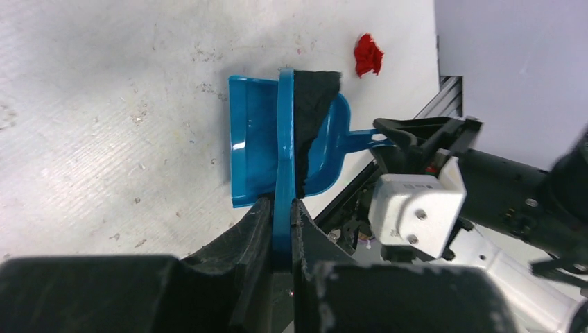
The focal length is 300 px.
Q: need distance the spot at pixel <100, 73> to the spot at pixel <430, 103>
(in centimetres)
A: approximately 50.3 cm
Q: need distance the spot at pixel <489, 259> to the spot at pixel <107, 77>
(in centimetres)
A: approximately 43.7 cm
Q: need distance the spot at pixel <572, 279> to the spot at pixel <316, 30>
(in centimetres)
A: approximately 31.0 cm
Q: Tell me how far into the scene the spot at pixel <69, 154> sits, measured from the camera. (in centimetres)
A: approximately 22.5 cm
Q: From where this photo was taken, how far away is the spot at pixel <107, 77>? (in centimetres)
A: approximately 22.5 cm
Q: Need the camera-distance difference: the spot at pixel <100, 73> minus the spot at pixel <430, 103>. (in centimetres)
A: approximately -31.5 cm
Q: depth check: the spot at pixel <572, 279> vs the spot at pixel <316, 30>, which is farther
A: the spot at pixel <316, 30>
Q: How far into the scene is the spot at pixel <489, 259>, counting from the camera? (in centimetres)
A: approximately 35.7 cm
